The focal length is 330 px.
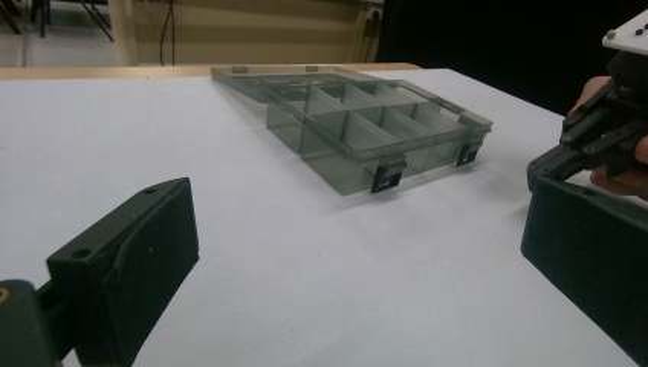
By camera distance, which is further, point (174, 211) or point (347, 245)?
point (347, 245)

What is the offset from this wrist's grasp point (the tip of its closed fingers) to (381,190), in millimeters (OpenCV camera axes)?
(36, 3, 152)

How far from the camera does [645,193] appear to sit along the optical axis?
295mm

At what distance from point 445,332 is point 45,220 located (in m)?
0.226

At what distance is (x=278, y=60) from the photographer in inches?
69.30

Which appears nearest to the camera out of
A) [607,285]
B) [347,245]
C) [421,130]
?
[607,285]

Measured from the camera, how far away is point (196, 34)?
1.469 meters

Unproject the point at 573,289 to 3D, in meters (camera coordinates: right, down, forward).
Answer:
(0.060, 0.025, 0.079)

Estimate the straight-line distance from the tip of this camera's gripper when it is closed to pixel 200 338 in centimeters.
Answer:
9.9

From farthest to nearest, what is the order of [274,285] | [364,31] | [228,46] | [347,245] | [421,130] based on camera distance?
[364,31] → [228,46] → [421,130] → [347,245] → [274,285]

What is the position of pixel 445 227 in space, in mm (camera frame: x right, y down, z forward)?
(91, 33, 250)

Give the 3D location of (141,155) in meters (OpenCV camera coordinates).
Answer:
(-0.139, -0.022, 0.252)

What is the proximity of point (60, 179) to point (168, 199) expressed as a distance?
0.625ft

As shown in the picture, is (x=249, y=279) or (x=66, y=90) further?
(x=66, y=90)

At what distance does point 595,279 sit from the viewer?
0.241 ft

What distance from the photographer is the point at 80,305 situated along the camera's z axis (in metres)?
0.056

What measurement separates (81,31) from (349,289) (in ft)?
11.344

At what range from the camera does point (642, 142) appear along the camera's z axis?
24.3 cm

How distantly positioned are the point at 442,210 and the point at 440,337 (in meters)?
0.118

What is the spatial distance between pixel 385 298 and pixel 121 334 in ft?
0.483

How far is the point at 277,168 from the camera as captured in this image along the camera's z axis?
0.892 ft

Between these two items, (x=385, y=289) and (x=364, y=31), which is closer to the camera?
(x=385, y=289)

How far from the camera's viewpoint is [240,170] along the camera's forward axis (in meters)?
0.261

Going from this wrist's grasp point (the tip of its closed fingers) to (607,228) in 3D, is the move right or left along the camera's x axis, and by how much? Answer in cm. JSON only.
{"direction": "right", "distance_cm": 5.2}

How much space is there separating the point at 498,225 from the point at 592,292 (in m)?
0.206

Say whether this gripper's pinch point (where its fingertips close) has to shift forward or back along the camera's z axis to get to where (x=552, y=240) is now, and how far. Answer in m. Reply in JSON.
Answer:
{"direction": "back", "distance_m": 0.028}

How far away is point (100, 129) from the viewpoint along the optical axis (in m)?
0.270
